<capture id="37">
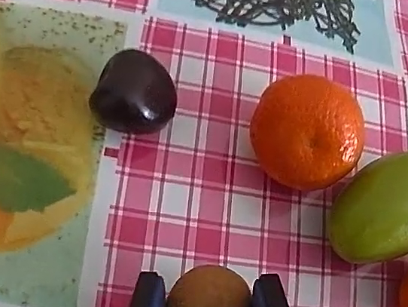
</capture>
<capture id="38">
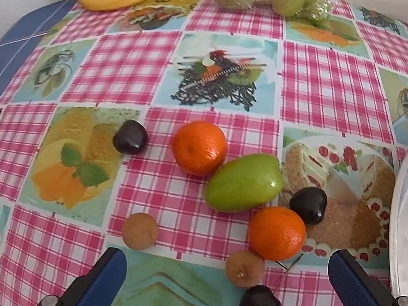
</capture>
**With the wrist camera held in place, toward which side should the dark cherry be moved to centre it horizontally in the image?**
left

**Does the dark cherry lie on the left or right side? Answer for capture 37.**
left

